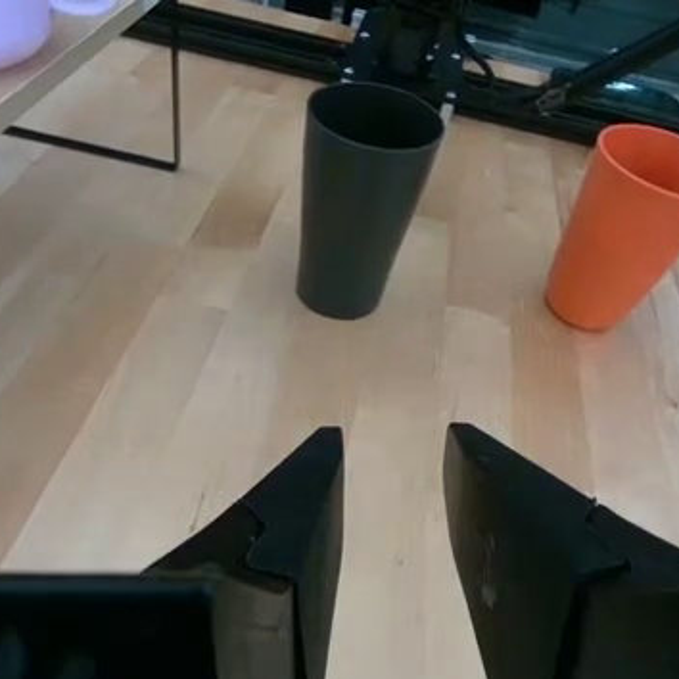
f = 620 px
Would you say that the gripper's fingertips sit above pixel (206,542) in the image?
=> Yep.
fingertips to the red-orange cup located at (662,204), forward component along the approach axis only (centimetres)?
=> 26.4 cm forward.
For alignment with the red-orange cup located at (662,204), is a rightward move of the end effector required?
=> yep
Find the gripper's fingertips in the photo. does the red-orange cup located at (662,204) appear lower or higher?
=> In the photo, the red-orange cup located at (662,204) appears higher than the gripper's fingertips.
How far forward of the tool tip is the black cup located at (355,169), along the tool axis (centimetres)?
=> 24.4 cm in the pointing direction.
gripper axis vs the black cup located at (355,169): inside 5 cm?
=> yep
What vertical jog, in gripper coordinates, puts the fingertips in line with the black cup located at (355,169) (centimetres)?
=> You'd move 3.4 cm up.
